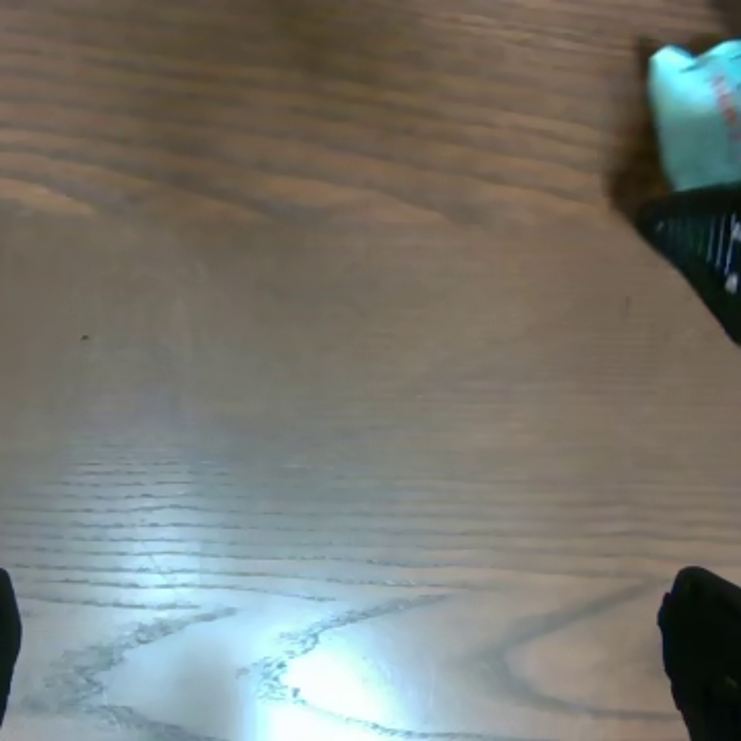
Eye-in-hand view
In the gripper's own frame, what is the left/right and up/down move toward the mint wipes packet? (in inches) A rough figure will do. Digits only. Use signs: + is right and down.
=> [+7, -2]
Along the approach vector, what's the offset from the TCP to the mint wipes packet? (in inches) A rough figure will do. Digits only.
=> 11
